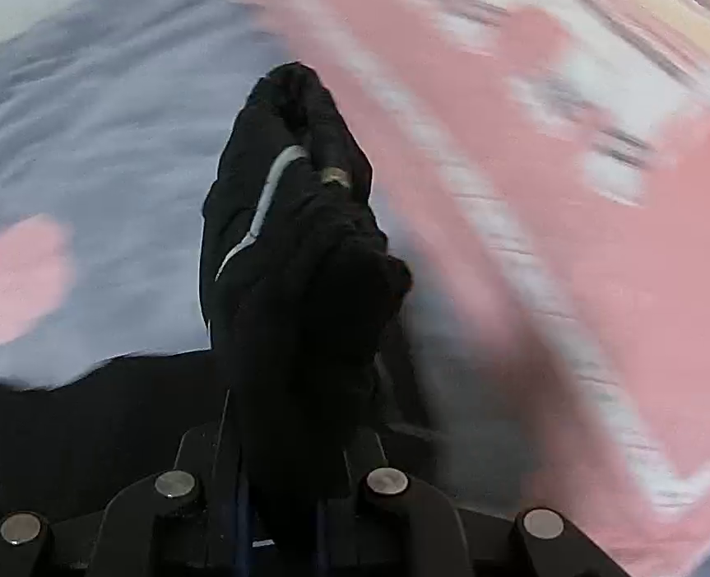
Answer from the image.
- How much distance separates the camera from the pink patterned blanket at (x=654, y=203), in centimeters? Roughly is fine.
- Roughly 27 centimeters.
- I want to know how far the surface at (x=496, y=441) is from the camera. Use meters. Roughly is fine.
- I'd estimate 0.29 meters.
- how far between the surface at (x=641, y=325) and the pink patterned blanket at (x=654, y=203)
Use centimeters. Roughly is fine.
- Estimated: 7 centimeters.
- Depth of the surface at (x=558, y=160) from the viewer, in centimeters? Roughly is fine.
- About 30 centimeters.
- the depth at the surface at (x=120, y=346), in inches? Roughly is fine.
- 14 inches from the camera.
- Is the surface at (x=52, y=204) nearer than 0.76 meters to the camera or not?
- yes
